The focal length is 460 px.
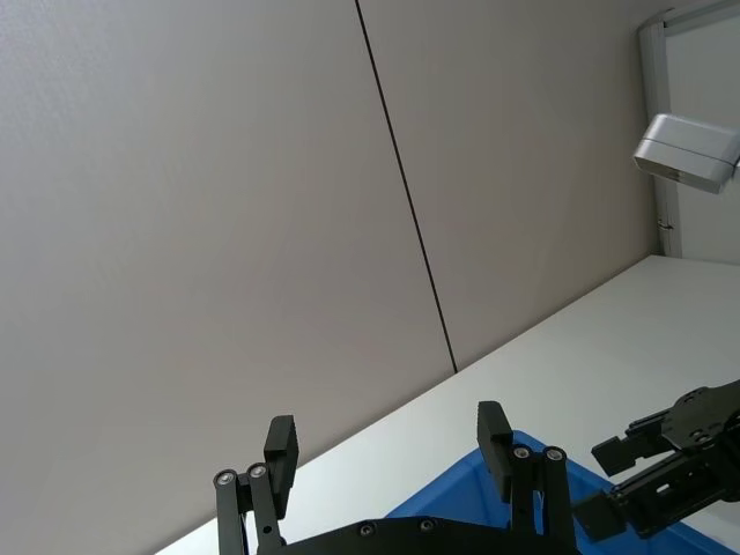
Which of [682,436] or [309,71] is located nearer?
[682,436]

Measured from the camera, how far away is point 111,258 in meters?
0.409

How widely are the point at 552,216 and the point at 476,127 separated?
0.183m

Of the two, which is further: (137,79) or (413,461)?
(413,461)

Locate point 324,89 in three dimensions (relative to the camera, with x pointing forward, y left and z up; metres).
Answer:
(0.477, 0.050, 0.190)

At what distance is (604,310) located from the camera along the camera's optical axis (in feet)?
2.138

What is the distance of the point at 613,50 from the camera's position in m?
0.660

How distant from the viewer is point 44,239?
0.384 meters

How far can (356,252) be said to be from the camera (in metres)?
0.522

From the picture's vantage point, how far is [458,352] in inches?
24.15

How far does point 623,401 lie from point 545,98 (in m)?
0.398

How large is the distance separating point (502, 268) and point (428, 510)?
36.9 cm

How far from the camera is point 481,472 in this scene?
14.16 inches

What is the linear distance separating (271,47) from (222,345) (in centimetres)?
30.2

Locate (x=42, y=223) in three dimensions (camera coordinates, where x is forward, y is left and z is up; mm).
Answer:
(382, 279, 40)

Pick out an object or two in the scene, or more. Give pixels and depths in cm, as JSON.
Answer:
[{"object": "grey wall", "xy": [232, 231], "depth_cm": 45.5}]

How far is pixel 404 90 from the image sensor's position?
0.519 m

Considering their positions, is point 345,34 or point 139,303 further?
point 345,34
